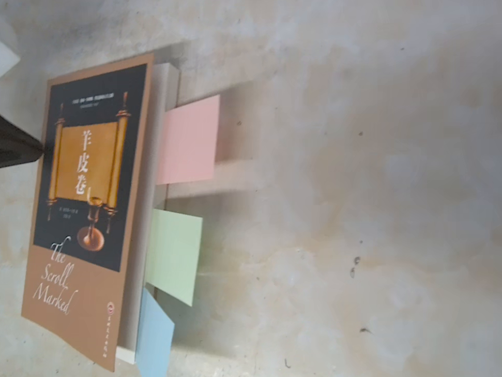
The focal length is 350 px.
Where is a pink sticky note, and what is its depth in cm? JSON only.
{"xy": [188, 138], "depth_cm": 24.6}
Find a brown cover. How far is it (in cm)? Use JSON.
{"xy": [89, 174], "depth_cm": 26.5}
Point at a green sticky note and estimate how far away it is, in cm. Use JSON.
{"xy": [175, 230], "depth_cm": 24.1}
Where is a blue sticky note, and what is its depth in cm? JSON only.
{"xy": [154, 343], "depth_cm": 22.9}
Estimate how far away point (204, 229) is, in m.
0.245
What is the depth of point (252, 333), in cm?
22.4
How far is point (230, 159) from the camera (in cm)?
23.9
